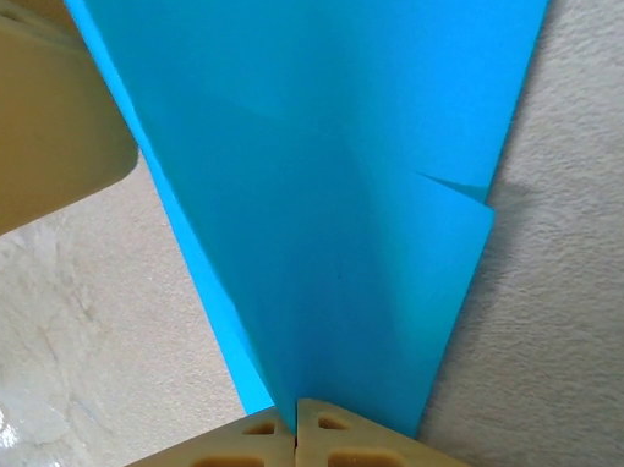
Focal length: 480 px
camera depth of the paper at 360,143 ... 8.0 cm
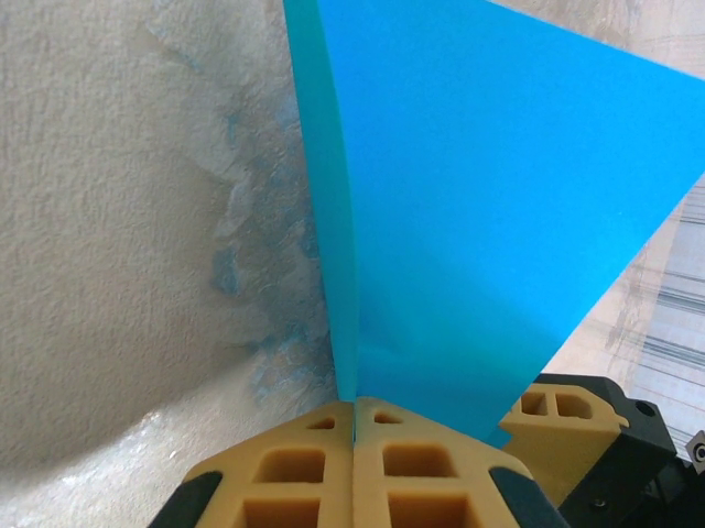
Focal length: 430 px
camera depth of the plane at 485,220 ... 10.0 cm
